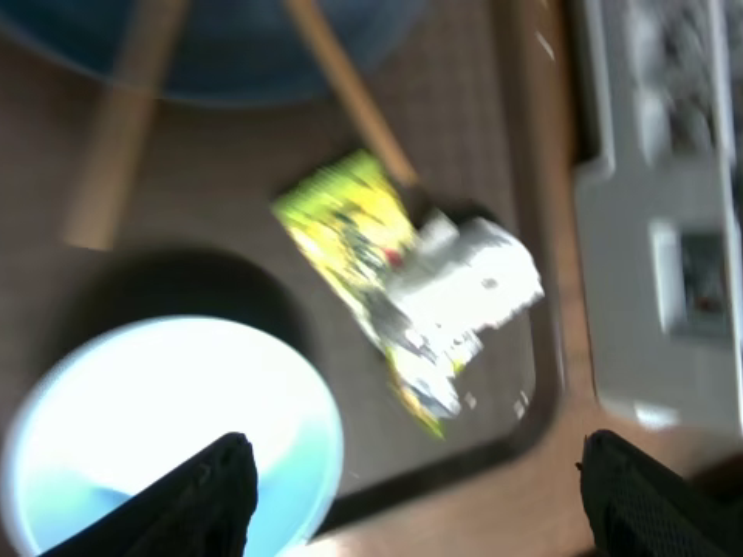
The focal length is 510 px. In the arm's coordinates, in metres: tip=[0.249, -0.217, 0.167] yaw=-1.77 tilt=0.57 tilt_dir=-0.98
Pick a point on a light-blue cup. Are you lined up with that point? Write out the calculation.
Light-blue cup: at (181, 379)
Spot straight below the gripper: (286, 341)
Offset right in the picture ≈ -0.040 m
Offset up in the picture ≈ -0.022 m
Picture right, in the arm's axes = (cos(yaw), sin(yaw)) = (cos(-1.77), sin(-1.77)) = (-0.198, -0.980)
Picture up, in the arm's axes = (-sin(yaw), cos(yaw)) = (0.980, -0.198)
Move = offset right · picture right + offset up · picture up = -0.040 · (-0.198, -0.980) + (-0.022) · (0.980, -0.198) = (-0.014, 0.044) m
Goal = tip + move = (0.249, -0.217) + (-0.014, 0.044) = (0.235, -0.173) m
Length of the move = √((-0.014)² + 0.044²) = 0.046 m
Lined up (within 0.02 m)? 0.046 ≥ 0.02, so no
